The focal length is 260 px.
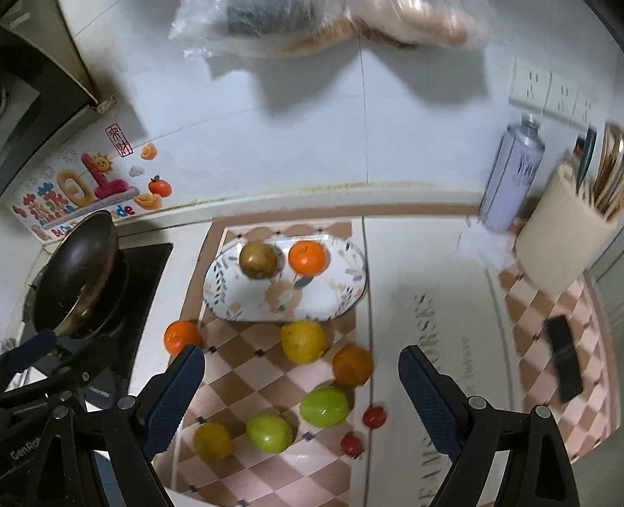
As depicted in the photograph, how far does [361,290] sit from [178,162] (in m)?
0.42

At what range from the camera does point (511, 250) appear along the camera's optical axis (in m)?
0.42

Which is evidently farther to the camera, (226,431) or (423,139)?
(423,139)

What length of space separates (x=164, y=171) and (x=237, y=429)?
0.51 meters

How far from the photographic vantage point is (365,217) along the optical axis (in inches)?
20.25

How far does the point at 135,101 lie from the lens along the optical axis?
33.6 cm

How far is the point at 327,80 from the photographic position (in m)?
0.34

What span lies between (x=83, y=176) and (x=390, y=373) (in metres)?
0.79

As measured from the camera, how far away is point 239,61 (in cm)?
31.0

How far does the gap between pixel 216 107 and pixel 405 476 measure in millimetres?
623

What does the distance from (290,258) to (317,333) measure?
0.448ft

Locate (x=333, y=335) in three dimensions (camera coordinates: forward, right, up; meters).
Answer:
(0.379, 0.033, -0.122)

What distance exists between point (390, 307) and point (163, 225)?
1.845 ft

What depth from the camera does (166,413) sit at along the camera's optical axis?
0.07 m

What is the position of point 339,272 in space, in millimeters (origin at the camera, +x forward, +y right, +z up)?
(435, 46, -31)

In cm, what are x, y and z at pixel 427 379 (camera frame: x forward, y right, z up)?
(8.1, 4.2, -4.5)

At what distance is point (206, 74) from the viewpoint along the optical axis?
32.2 centimetres

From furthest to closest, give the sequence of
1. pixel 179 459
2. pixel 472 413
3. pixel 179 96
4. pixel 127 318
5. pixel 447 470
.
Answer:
pixel 127 318, pixel 179 96, pixel 179 459, pixel 447 470, pixel 472 413

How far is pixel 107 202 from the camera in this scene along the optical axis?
1.747 ft

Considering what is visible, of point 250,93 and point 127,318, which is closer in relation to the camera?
point 250,93

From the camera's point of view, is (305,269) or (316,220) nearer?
(305,269)

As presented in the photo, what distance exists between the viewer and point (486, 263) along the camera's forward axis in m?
0.41

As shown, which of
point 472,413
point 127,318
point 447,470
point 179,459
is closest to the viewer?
point 472,413
